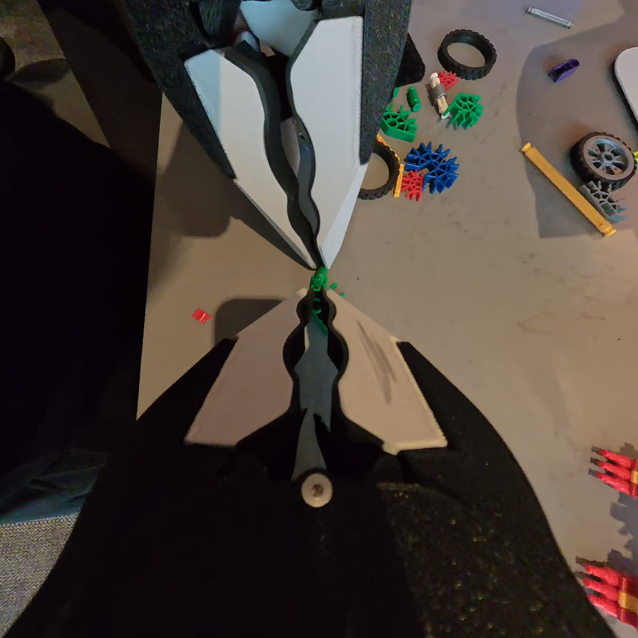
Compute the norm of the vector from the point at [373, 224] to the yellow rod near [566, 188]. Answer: 143 mm
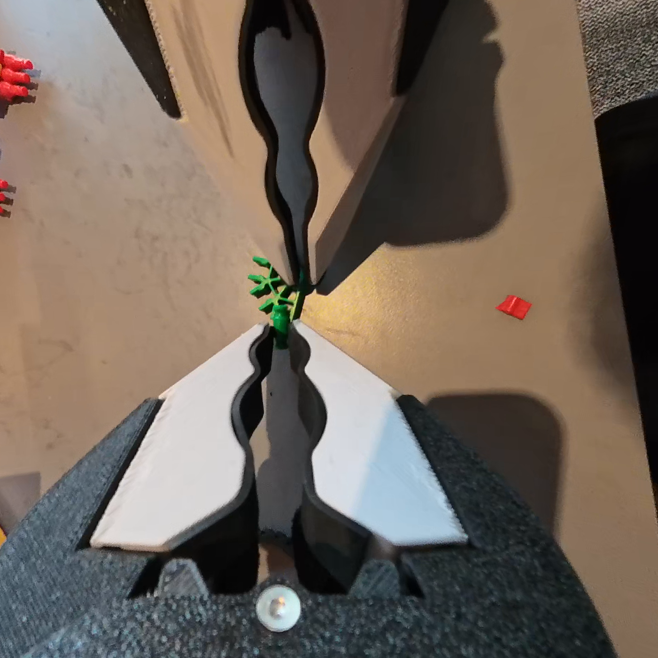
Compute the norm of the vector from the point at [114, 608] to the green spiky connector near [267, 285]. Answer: 125 mm
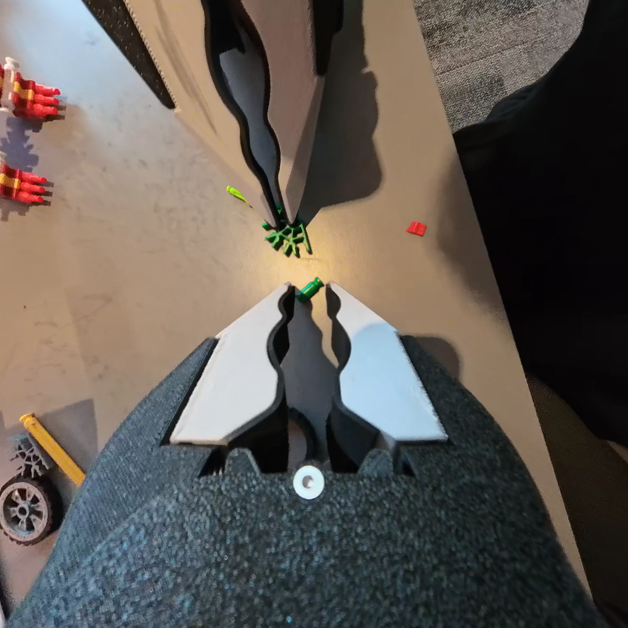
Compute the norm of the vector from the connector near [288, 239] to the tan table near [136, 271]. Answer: 104 mm
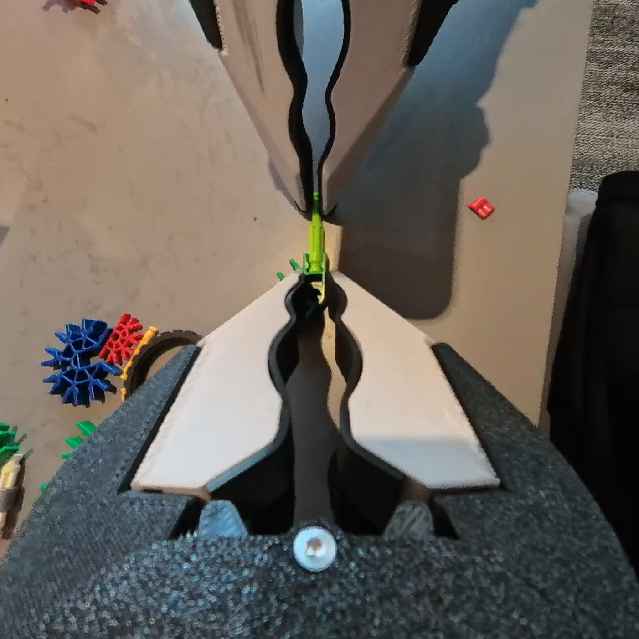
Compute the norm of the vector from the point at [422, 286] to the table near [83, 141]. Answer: 191 mm
